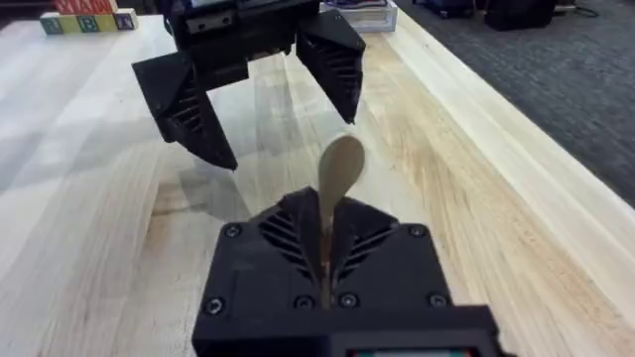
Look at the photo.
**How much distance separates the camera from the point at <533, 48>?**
2.924 meters

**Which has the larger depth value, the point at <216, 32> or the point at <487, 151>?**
The point at <487, 151>

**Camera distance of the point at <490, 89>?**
0.478 meters

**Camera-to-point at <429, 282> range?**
0.118 meters

